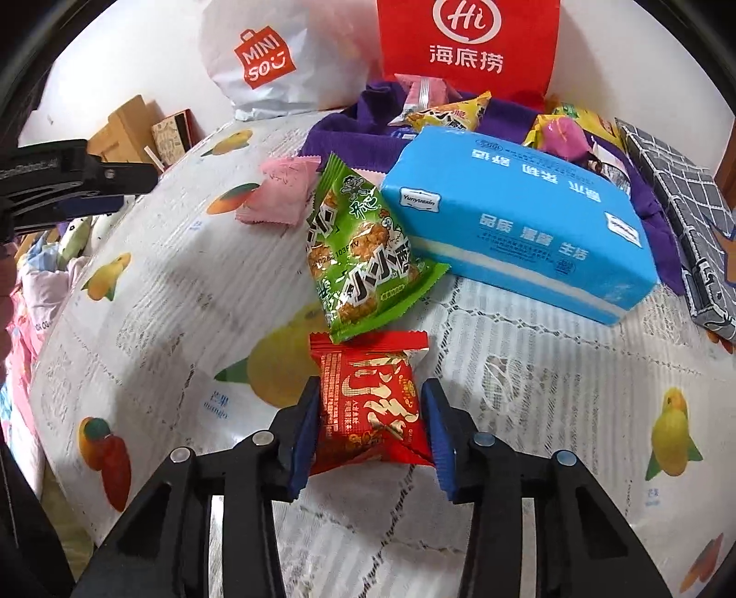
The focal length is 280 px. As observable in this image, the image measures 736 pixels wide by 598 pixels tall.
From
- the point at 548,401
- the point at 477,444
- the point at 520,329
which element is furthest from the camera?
the point at 520,329

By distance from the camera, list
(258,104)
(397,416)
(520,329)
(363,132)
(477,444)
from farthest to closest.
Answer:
(258,104), (363,132), (520,329), (397,416), (477,444)

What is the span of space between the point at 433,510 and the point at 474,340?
86 mm

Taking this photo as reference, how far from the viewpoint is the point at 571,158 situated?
16.3 centimetres

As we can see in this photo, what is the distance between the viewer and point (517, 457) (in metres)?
0.066

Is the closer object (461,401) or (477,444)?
(477,444)

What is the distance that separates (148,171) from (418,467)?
0.209m

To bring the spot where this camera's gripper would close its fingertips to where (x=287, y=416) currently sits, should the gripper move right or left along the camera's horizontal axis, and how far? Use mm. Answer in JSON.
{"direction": "left", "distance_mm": 30}

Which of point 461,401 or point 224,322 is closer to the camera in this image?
point 461,401

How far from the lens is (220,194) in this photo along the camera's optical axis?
23.2cm

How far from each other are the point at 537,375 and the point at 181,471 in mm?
155

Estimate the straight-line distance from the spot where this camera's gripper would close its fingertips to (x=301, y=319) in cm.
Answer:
5.7

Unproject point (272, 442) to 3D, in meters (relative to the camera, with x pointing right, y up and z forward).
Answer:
(-0.030, -0.038, 0.073)

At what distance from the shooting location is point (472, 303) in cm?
15.1

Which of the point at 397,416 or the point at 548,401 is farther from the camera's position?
the point at 548,401

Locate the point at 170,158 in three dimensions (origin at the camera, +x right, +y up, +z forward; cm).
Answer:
(-59.3, 45.3, 57.7)

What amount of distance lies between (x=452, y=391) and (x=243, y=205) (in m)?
0.194

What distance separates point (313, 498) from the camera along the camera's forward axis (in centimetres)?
10.2

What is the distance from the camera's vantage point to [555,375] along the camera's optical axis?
12.5cm

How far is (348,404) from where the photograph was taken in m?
0.100

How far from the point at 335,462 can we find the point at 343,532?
0.038m

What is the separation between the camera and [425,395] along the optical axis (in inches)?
4.16

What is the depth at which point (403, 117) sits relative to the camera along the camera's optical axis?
0.240 m

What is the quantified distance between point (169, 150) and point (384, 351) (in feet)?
2.886

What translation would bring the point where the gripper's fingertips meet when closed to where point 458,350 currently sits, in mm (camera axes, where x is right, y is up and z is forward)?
(41, 18, 8)

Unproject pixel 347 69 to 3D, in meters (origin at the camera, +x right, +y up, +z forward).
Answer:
(-0.036, 0.338, 0.285)

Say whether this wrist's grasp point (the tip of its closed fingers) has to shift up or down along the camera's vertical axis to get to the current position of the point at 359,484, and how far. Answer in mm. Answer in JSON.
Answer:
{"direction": "down", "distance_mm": 36}
